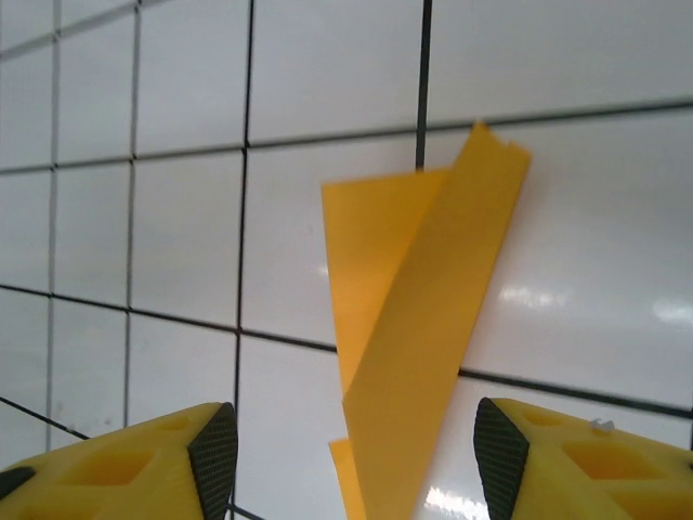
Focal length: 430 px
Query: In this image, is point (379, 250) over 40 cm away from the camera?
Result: nope
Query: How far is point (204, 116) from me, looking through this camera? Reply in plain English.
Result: The camera is separated from point (204, 116) by 24.6 cm.
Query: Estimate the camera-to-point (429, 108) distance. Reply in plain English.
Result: From where the picture was taken, point (429, 108) is about 18.0 cm away.
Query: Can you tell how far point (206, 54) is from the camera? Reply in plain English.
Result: Looking through the camera, point (206, 54) is about 24.5 cm away.
